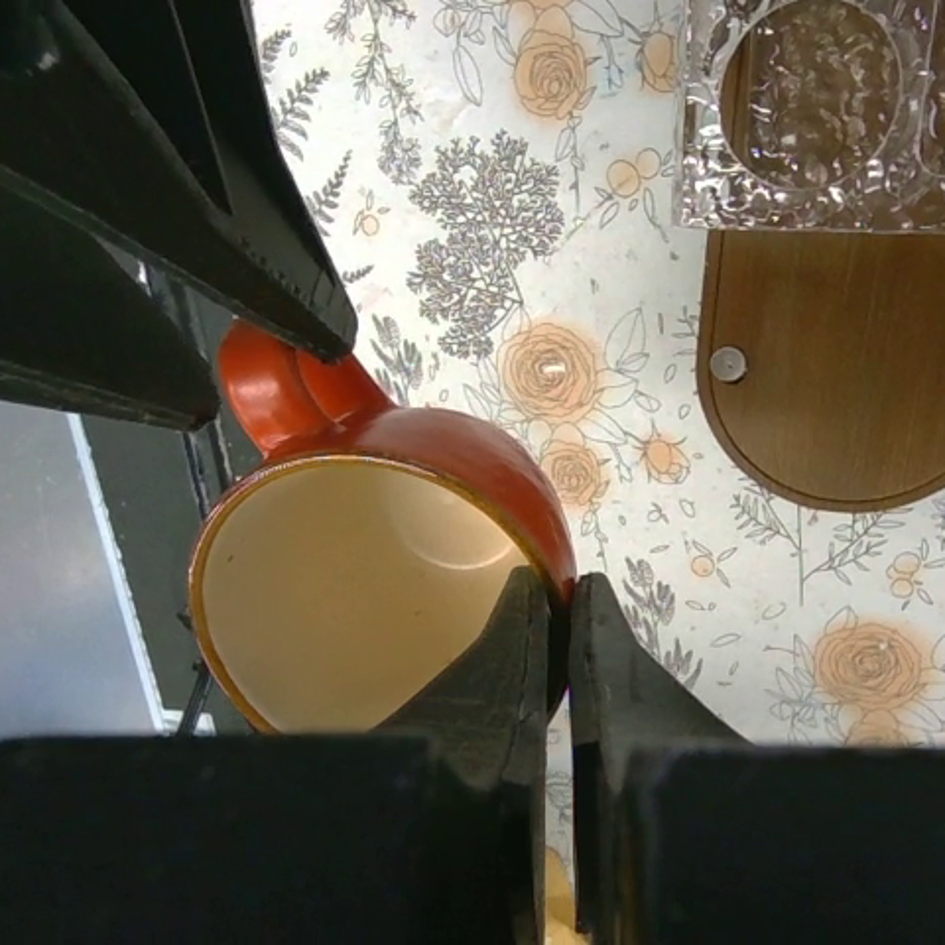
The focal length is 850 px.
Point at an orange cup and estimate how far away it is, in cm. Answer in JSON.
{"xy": [367, 540], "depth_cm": 16.8}
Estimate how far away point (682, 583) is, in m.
0.349
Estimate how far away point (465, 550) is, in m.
0.173
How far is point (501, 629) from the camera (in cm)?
11.1
